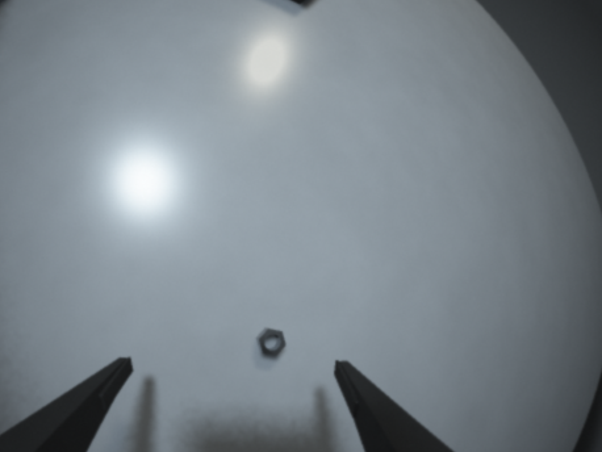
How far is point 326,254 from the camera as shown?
0.169 meters

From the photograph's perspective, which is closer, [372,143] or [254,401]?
[254,401]

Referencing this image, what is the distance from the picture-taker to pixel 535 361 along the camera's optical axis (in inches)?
9.36

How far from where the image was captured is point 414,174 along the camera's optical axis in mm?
212

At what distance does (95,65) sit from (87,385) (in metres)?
0.191

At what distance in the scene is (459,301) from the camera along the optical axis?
0.663ft

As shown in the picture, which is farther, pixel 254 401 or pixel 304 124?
pixel 304 124

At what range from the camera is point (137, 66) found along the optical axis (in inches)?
6.14

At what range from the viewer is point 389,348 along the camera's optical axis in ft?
0.559

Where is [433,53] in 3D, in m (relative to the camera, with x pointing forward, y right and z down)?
(0.282, 0.154, -0.197)

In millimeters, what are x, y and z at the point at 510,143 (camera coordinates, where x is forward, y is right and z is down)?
(300, 259, -106)

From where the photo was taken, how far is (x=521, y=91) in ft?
1.253

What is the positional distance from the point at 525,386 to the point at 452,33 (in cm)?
44.4

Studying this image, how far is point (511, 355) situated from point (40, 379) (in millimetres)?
363

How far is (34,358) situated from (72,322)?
3.2 centimetres

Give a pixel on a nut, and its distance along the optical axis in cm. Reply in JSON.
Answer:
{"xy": [277, 342], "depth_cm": 14.4}

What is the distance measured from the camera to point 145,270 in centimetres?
13.2
